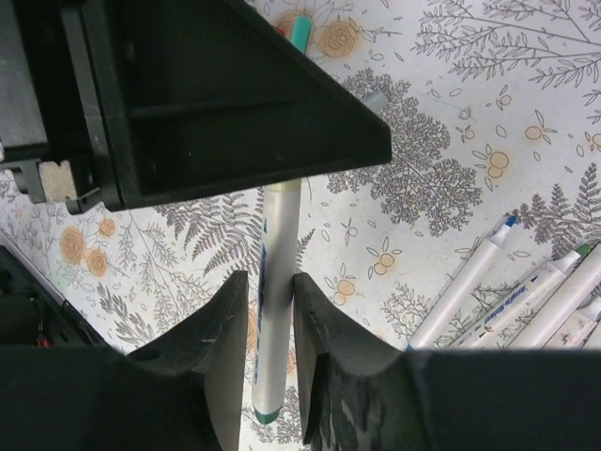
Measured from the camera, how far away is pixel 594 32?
245 millimetres

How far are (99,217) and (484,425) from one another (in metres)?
0.424

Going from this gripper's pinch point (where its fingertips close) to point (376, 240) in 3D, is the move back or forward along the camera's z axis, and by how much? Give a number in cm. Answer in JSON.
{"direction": "forward", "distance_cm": 14.5}

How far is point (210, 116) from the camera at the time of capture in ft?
0.364

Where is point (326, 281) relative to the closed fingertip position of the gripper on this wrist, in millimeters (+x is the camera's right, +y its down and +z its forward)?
(30, 22, 159)

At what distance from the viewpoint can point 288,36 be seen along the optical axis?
1.035 ft

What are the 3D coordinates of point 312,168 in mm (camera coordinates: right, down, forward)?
(3, -17, 123)

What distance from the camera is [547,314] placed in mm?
245

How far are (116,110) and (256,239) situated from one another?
23.9 cm

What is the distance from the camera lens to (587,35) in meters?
0.246

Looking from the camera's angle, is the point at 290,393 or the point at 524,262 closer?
the point at 524,262

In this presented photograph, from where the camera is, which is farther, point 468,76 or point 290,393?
point 290,393

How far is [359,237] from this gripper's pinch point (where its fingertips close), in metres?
0.159

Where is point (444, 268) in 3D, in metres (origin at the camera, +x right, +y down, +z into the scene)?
(0.096, 0.029, 0.277)

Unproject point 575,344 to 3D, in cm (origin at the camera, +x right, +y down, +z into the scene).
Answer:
(15.8, 6.9, 24.3)

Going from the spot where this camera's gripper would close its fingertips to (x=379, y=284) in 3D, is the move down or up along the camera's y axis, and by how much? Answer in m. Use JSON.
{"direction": "down", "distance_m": 0.022}

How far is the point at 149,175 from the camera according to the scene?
0.105 metres

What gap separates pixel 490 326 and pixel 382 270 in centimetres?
7.5

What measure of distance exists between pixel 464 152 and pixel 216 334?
23.4 centimetres

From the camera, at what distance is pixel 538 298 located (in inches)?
9.77

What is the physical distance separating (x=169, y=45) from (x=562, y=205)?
0.243 meters

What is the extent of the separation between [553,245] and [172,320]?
11.83 inches

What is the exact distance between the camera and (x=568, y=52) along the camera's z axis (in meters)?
0.250

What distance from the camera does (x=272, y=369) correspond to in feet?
0.478

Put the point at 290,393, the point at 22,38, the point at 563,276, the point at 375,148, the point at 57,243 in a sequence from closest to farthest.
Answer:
the point at 22,38 < the point at 375,148 < the point at 563,276 < the point at 290,393 < the point at 57,243

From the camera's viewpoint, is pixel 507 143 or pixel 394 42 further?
pixel 394 42

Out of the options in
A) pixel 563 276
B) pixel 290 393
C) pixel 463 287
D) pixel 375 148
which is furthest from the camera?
pixel 290 393
